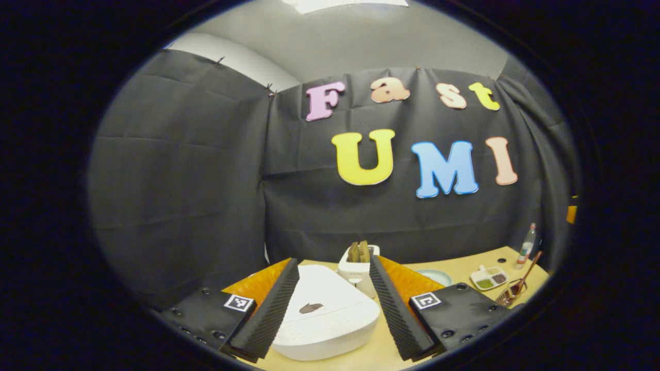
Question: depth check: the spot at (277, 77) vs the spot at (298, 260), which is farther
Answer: It's the spot at (277, 77).

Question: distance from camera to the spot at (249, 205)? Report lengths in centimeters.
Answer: Depth: 98.8 cm.

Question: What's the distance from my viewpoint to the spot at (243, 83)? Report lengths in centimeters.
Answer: Roughly 93.2 cm.

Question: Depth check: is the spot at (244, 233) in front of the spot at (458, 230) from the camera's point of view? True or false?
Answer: False

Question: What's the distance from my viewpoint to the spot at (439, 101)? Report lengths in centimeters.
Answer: Close to 67.8 cm.

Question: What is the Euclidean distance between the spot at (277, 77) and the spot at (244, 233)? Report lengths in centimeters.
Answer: Close to 290.2 cm.

